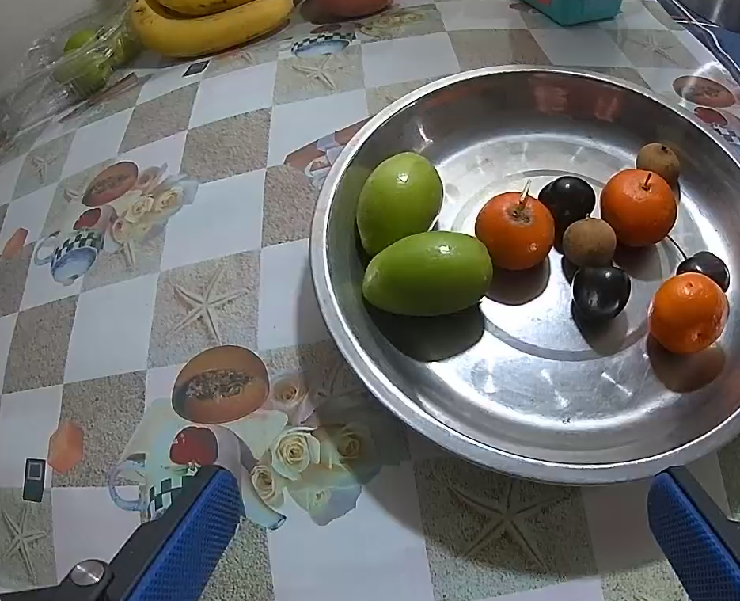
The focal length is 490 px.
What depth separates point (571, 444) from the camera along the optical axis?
172 millimetres

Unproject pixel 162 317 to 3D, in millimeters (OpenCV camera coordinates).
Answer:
(-114, 8, 250)

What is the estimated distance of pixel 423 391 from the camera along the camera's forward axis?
0.190 m

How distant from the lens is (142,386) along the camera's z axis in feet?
0.758

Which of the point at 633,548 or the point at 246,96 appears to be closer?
the point at 633,548

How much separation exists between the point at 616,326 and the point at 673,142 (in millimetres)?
122

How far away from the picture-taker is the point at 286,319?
0.234 m

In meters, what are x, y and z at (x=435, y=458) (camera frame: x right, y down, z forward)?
(0.026, 0.064, 0.189)

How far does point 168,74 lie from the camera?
37.4 cm

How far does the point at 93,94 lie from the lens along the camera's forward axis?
394mm

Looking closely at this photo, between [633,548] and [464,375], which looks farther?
[464,375]

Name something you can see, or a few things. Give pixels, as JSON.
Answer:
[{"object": "bowl", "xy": [522, 444]}]

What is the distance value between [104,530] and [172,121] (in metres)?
0.283

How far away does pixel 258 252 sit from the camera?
25.8cm

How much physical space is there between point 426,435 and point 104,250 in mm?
245

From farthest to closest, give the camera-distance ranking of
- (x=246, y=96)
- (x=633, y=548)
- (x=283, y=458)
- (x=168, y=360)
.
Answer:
(x=246, y=96)
(x=168, y=360)
(x=283, y=458)
(x=633, y=548)

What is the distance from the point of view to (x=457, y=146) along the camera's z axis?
0.263 metres

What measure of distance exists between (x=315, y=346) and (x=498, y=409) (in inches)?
3.46
